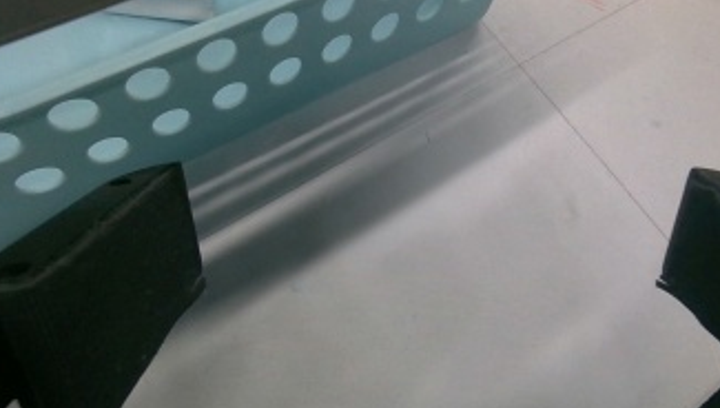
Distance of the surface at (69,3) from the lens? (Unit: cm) 6.6 cm
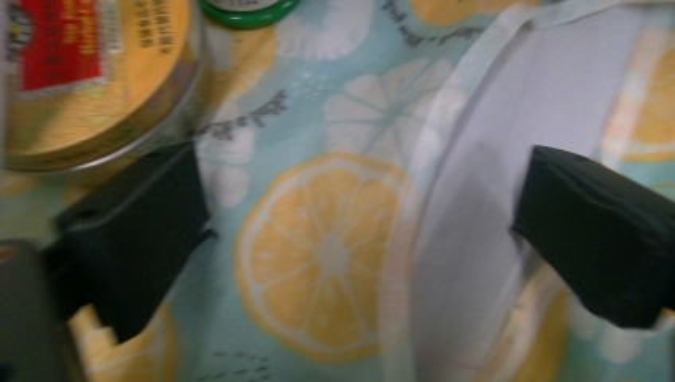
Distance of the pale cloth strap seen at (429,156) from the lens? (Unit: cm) 9.0 cm
